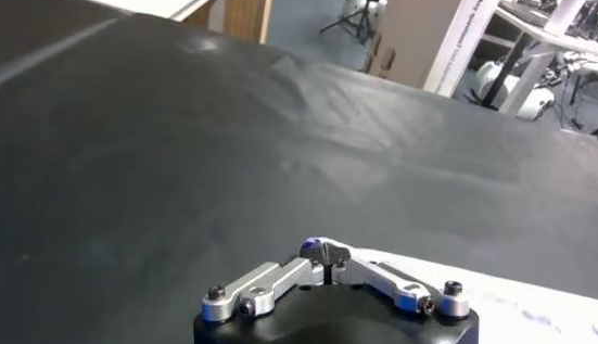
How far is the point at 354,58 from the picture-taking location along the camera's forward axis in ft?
9.549

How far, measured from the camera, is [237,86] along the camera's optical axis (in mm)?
407

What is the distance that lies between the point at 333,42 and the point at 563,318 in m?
3.089

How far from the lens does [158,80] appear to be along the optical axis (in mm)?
379

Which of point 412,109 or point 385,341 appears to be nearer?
point 385,341

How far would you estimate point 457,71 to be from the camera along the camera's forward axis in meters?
1.118

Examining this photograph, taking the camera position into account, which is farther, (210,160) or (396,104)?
(396,104)

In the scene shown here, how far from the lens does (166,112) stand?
0.340 meters

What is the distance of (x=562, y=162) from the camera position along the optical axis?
45.5cm

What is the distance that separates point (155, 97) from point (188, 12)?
0.417m

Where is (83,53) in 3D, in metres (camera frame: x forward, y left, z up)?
(0.385, 0.232, 0.127)

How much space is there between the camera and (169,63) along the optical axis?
41.2 cm

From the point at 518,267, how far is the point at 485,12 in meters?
0.975

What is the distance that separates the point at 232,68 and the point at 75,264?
294mm

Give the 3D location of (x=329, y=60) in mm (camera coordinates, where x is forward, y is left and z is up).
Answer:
(2745, -238, 867)

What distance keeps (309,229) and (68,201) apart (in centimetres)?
16.5

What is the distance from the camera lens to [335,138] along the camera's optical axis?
14.64 inches

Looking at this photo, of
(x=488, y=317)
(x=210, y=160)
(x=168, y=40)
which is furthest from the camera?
(x=168, y=40)

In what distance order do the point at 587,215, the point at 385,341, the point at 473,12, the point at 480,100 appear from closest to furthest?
the point at 385,341 < the point at 587,215 < the point at 473,12 < the point at 480,100

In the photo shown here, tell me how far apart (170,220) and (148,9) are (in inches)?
17.67

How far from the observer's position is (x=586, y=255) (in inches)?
12.60

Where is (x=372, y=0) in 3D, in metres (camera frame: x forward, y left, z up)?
(3.480, -0.736, 1.703)

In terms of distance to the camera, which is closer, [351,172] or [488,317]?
[488,317]
